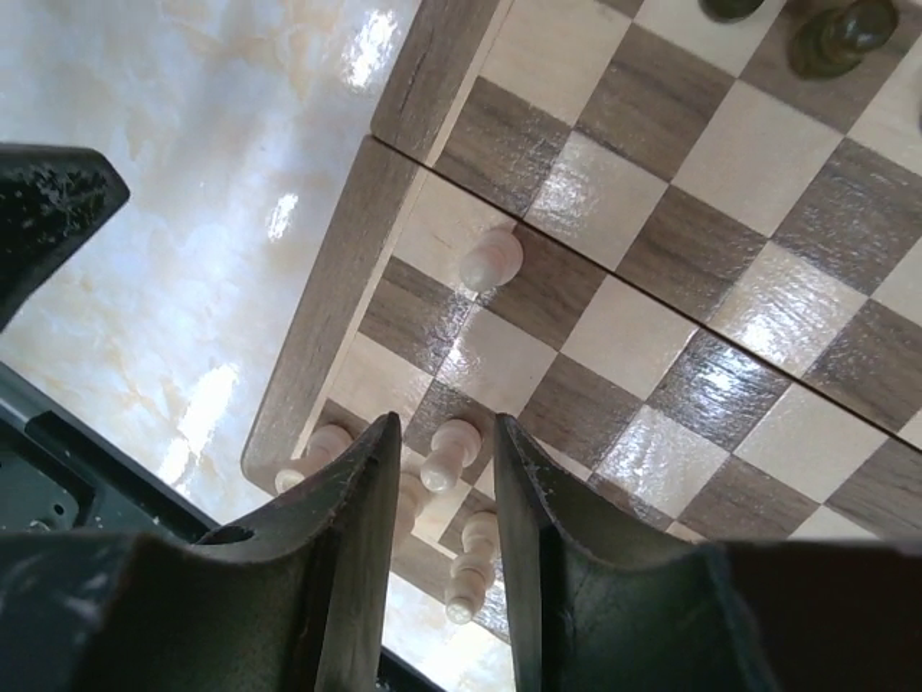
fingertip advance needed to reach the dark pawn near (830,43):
0.046 meters
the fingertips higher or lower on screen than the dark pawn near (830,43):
lower
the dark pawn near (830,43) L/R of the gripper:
right
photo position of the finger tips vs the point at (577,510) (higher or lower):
higher
